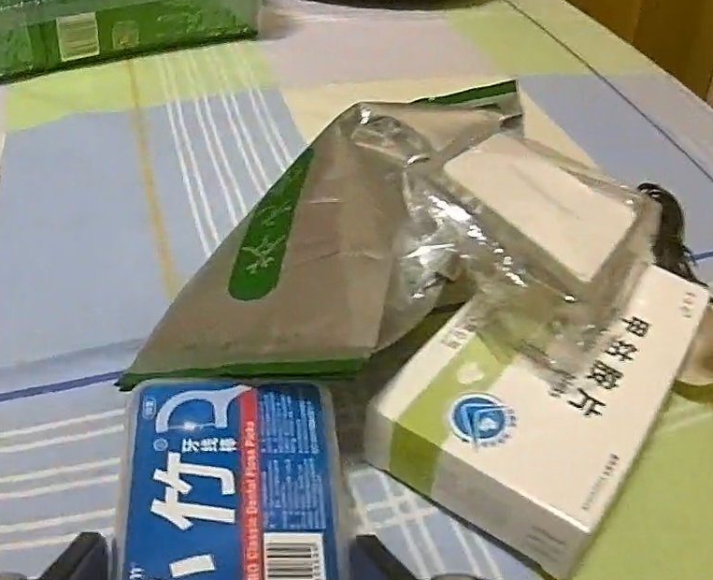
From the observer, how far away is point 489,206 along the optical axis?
201 mm

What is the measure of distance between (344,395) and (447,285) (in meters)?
0.04

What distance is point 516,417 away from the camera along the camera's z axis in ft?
0.62

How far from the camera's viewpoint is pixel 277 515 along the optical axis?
14.7 cm

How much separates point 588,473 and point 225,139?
235 mm

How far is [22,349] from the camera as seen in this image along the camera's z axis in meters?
0.22

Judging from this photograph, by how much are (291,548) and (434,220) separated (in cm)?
10.7

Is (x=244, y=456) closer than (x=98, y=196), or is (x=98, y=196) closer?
(x=244, y=456)

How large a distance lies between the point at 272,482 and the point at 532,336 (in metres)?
0.09

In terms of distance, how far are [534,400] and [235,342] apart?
0.277 feet

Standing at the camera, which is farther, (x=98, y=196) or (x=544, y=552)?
(x=98, y=196)

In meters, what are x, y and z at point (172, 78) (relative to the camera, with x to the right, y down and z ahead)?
(-0.100, -0.123, 0.379)

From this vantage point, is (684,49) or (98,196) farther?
(684,49)

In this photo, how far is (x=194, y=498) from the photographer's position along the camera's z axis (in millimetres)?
148

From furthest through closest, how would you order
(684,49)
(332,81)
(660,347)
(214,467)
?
(684,49)
(332,81)
(660,347)
(214,467)

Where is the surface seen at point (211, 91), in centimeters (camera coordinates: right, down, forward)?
(-7.6, -11.1, 37.1)

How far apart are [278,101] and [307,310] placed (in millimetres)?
206

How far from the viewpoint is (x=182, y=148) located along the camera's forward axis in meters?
0.33

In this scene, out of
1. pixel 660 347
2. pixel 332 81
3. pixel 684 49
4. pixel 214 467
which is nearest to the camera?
pixel 214 467

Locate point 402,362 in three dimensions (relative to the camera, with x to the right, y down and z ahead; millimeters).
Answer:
(14, 21, 208)

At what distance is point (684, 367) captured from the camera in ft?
0.73

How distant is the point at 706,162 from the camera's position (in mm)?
369

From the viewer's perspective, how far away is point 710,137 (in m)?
0.40
